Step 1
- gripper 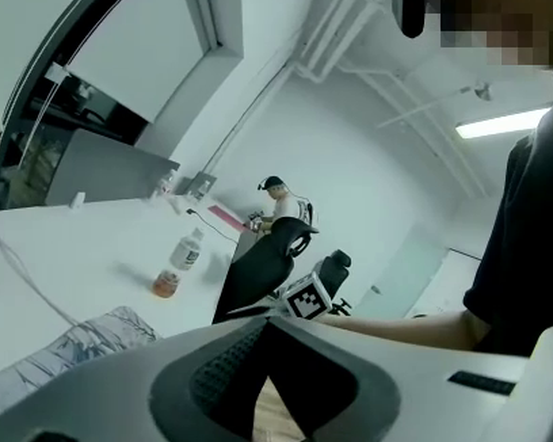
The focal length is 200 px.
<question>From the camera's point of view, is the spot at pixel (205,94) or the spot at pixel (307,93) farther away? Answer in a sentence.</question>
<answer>When the spot at pixel (307,93) and the spot at pixel (205,94) are compared by camera distance, the farther is the spot at pixel (307,93).</answer>
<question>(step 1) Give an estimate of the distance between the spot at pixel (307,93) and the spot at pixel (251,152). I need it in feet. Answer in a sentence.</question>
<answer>The spot at pixel (307,93) and the spot at pixel (251,152) are 4 ft apart.</answer>
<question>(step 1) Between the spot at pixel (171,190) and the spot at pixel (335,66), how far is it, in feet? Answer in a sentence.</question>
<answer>Measured point to point, the spot at pixel (335,66) and the spot at pixel (171,190) are 9 ft apart.</answer>
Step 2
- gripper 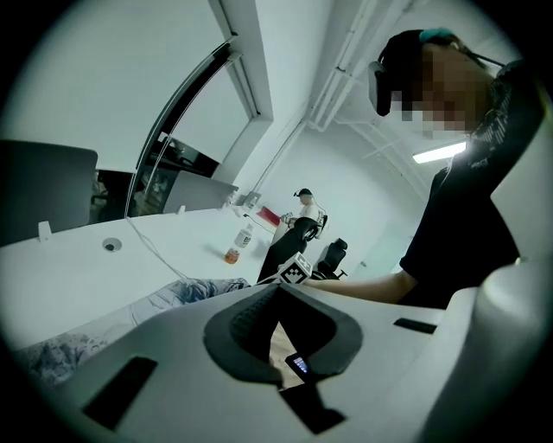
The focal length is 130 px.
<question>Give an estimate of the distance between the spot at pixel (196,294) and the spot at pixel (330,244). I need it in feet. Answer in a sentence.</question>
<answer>The Euclidean distance from the spot at pixel (196,294) to the spot at pixel (330,244) measures 9 ft.</answer>
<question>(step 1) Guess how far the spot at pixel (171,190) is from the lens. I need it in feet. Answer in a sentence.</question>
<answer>The estimated depth of the spot at pixel (171,190) from the camera is 5 ft.</answer>
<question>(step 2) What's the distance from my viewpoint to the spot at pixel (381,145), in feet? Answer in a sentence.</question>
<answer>Looking through the camera, the spot at pixel (381,145) is about 7 ft away.</answer>
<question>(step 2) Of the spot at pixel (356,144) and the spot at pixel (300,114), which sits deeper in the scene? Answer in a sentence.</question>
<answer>Between the spot at pixel (356,144) and the spot at pixel (300,114), the more distant from the lens is the spot at pixel (356,144).</answer>
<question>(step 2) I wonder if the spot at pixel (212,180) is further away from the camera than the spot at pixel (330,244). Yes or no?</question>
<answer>no</answer>
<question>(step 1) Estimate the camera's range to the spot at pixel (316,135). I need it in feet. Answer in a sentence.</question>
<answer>Relative to the camera, the spot at pixel (316,135) sits at a depth of 8 ft.</answer>
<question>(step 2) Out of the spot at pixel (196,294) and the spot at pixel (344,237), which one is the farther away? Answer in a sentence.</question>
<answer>Seen from the camera, of the spot at pixel (196,294) and the spot at pixel (344,237) the further one is the spot at pixel (344,237).</answer>
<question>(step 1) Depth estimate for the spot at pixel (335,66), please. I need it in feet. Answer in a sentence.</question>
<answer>The range from the camera to the spot at pixel (335,66) is 8 ft.</answer>
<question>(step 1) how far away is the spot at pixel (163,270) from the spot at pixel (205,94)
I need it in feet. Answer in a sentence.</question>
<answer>The spot at pixel (205,94) and the spot at pixel (163,270) sit about 3 ft from each other.</answer>
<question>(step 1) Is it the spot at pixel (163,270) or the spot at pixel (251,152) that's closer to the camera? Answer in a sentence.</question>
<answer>In the comparison between the spot at pixel (163,270) and the spot at pixel (251,152), the closer to the camera is the spot at pixel (163,270).</answer>
